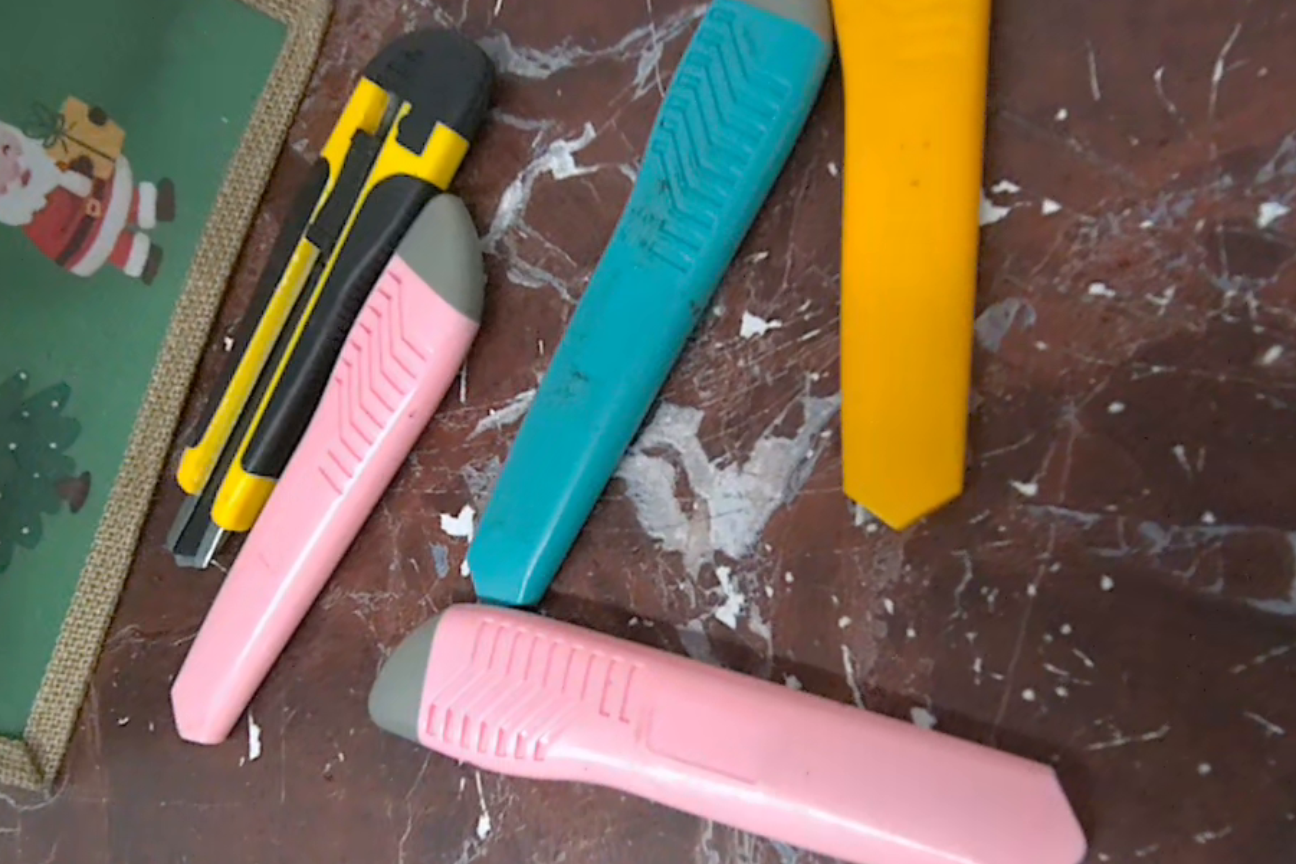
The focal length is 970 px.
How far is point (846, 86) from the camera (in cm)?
20.7
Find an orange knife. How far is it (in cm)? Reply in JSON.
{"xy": [911, 145], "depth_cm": 19.5}
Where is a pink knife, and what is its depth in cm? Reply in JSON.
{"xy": [738, 756], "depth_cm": 19.7}
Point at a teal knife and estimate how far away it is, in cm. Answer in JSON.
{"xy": [650, 262], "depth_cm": 22.0}
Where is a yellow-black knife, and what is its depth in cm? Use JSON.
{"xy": [335, 278], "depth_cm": 26.3}
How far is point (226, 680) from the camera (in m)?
0.270
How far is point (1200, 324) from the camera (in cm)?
18.0
